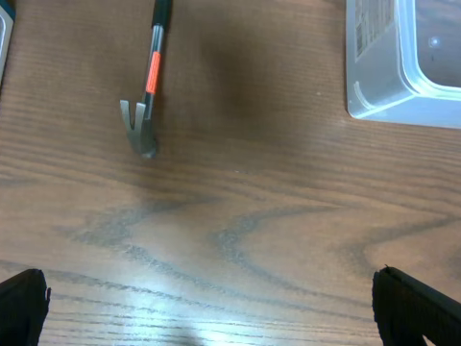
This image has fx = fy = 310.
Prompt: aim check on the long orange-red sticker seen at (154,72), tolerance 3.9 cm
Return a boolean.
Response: false

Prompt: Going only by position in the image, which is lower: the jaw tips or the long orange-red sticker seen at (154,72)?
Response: the jaw tips

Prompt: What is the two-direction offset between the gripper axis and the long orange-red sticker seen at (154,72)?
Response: 0.049 m left, then 0.037 m up

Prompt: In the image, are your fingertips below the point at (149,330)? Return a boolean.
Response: false

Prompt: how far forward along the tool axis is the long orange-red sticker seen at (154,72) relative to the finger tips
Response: about 0.176 m

